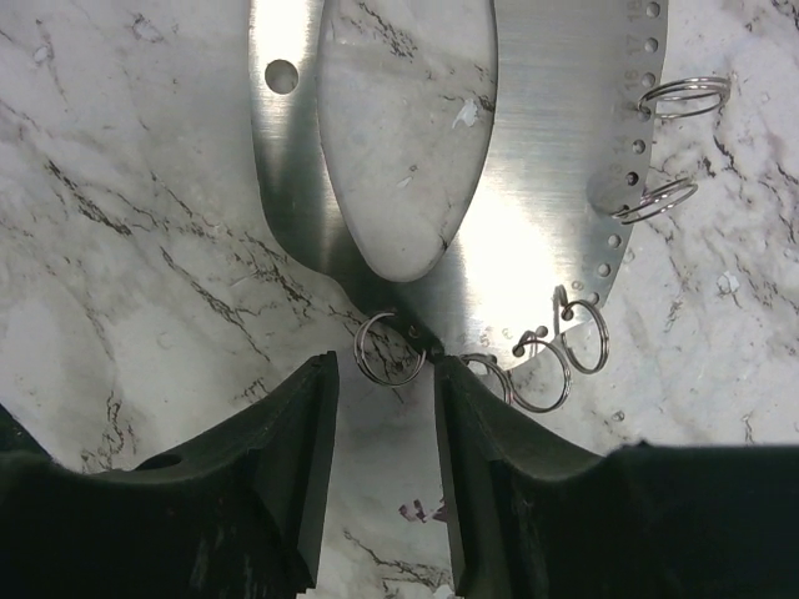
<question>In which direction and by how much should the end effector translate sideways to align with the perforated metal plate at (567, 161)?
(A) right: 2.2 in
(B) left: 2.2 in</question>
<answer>(A) right: 2.2 in</answer>
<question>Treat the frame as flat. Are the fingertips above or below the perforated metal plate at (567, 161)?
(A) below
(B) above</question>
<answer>(A) below</answer>
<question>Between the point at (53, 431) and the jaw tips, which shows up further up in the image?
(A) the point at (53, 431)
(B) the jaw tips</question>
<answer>(B) the jaw tips</answer>
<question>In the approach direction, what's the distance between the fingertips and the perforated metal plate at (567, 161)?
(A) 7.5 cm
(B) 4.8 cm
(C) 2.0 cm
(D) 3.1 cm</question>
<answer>(B) 4.8 cm</answer>
